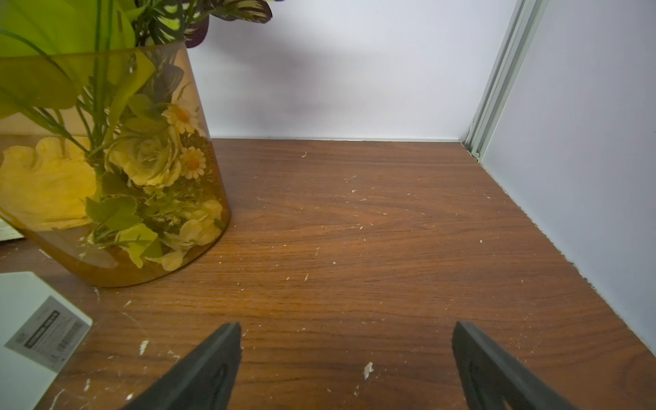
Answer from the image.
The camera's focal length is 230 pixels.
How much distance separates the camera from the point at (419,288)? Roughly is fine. ~22 cm
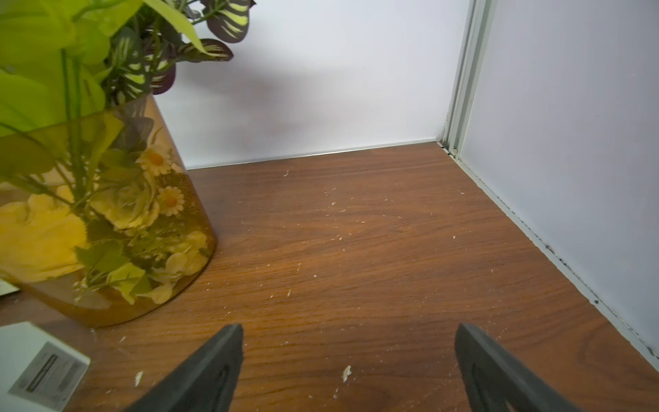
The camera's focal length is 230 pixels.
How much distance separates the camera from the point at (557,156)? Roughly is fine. ~28 cm
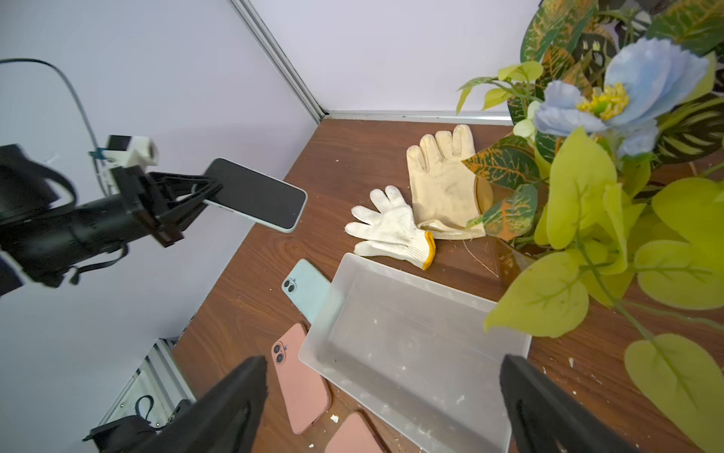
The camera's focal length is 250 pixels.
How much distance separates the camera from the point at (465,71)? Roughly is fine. ~47 cm
